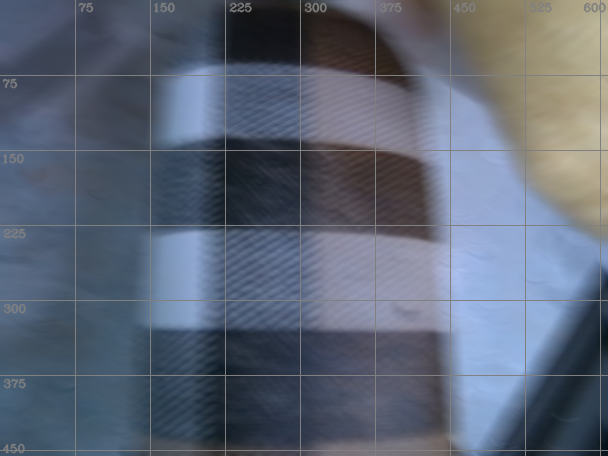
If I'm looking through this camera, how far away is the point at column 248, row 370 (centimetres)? 7.3 cm
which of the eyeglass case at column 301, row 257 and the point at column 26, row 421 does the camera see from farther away the point at column 26, row 421
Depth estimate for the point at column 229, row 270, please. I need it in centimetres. 7.5 cm
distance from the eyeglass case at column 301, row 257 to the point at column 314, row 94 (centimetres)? 3.1 cm
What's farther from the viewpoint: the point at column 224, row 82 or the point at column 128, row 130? the point at column 128, row 130
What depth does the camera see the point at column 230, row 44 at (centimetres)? 8.2 cm
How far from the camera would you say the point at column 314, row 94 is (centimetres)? 8.2 cm
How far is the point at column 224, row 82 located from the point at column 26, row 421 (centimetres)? 15.6 cm
